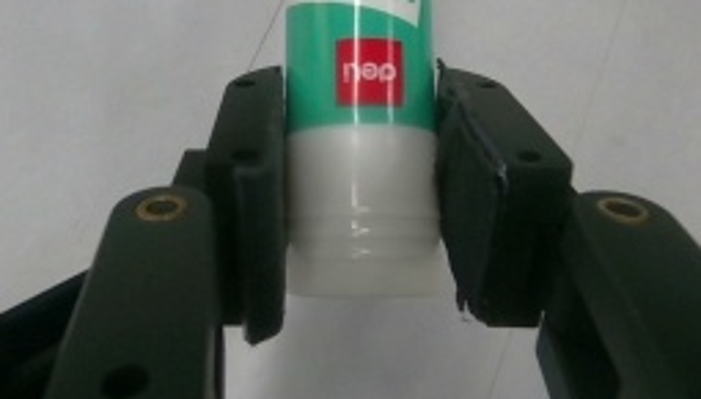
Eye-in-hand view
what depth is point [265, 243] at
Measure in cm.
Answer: ~7.5 centimetres
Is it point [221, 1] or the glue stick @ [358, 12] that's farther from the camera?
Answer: point [221, 1]
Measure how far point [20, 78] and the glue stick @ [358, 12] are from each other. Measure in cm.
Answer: ~11.8 centimetres
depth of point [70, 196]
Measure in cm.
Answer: ~15.3 centimetres
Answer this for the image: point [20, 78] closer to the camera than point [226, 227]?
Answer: no
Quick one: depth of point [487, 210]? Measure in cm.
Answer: ~7.6 centimetres
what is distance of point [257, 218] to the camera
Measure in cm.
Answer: ~7.3 centimetres
